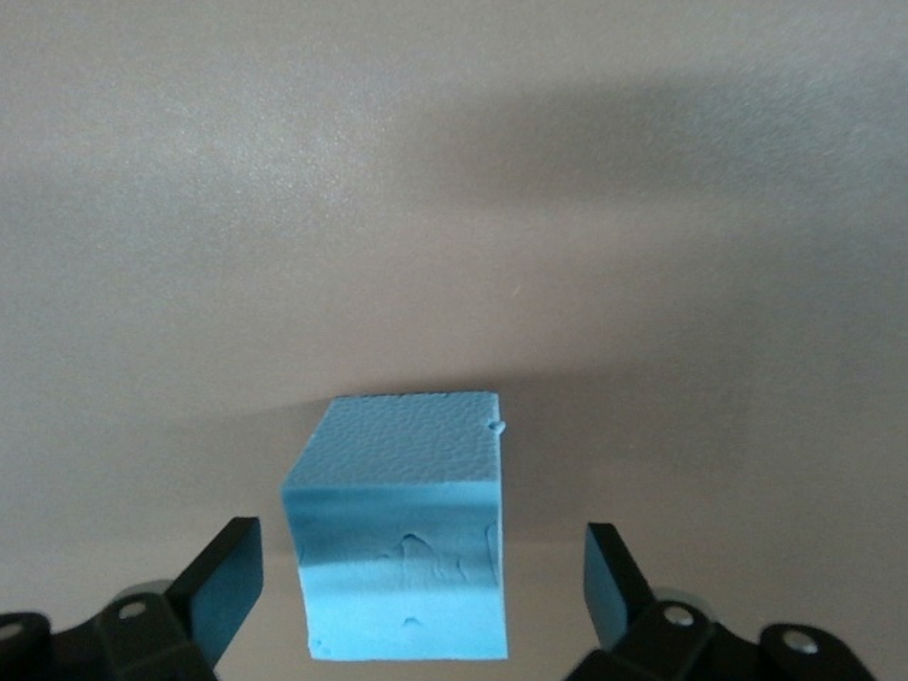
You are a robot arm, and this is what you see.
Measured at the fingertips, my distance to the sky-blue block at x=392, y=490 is 0.039 m.
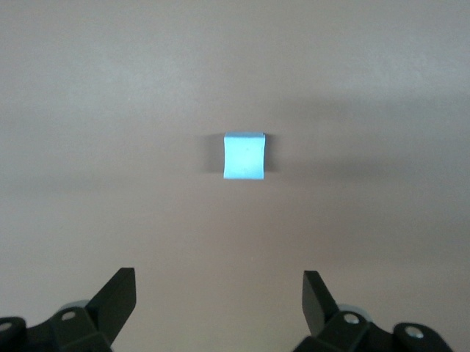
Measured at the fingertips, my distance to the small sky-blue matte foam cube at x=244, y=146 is 0.269 m.
